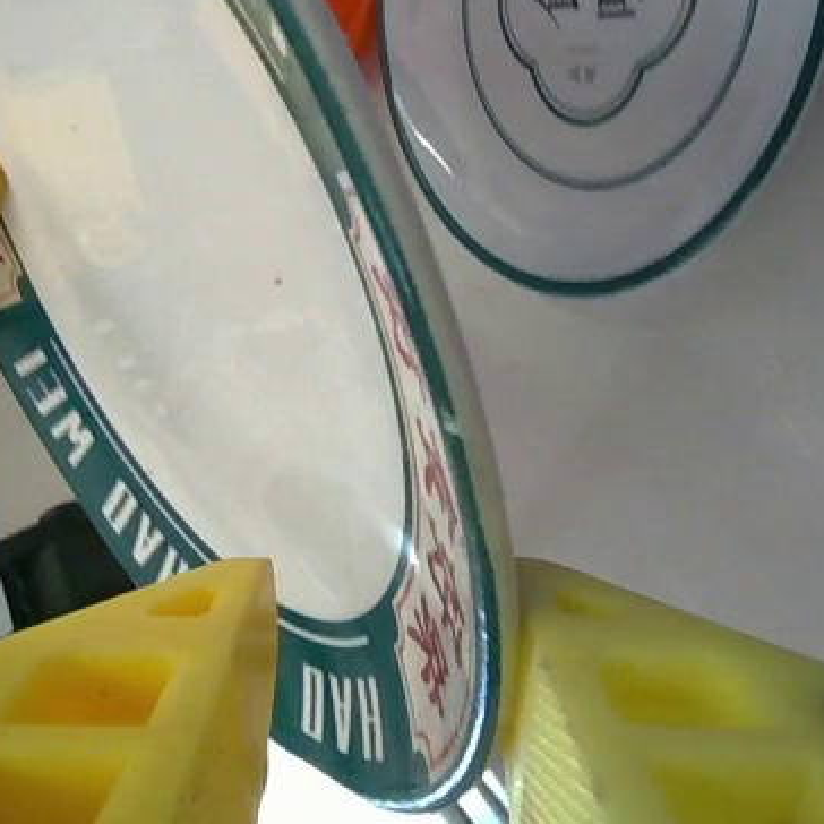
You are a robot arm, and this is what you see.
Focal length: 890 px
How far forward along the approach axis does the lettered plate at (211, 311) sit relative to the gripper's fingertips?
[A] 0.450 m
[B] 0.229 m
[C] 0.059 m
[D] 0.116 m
[C] 0.059 m
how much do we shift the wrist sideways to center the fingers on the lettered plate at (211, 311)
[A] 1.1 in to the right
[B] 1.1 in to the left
[B] 1.1 in to the left
